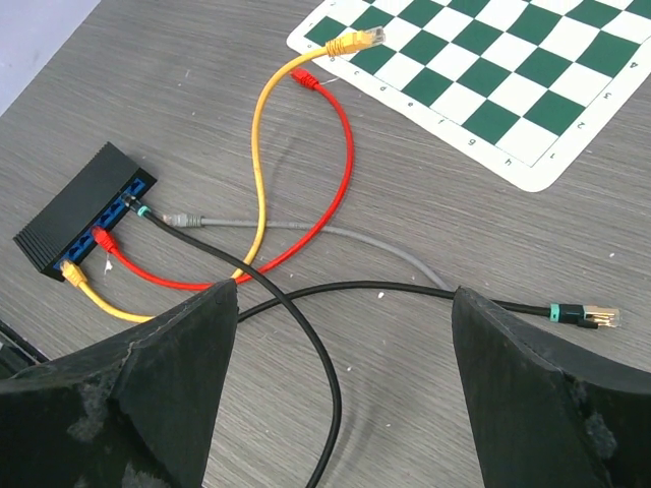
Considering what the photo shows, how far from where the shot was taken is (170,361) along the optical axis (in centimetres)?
9.8

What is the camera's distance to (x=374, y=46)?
0.457 metres

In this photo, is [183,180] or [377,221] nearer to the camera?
[377,221]

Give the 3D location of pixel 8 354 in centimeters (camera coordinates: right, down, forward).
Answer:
(-30.5, 10.7, 43.7)

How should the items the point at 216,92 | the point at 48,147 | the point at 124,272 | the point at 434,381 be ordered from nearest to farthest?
the point at 434,381, the point at 124,272, the point at 216,92, the point at 48,147

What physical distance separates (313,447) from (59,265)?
30.8 centimetres

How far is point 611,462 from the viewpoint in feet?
0.193

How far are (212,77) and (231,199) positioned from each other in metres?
0.174

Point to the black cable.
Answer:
[372, 285]

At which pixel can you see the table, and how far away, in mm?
[576, 234], 324 mm

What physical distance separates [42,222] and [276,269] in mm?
261

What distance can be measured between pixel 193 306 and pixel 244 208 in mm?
314

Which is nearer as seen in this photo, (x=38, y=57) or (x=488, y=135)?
(x=488, y=135)

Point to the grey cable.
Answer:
(321, 229)

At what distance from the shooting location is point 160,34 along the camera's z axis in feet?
1.906

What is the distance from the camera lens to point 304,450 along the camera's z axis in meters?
0.321

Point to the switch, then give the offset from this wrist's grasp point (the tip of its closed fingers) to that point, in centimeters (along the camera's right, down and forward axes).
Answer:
(77, 208), offset (-25.4, -5.3, 30.5)

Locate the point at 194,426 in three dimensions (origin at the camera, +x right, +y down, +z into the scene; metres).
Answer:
(-0.033, 0.047, 0.114)

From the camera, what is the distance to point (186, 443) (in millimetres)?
108

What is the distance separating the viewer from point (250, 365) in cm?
36.0

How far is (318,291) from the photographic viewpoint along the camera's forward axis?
13.94 inches
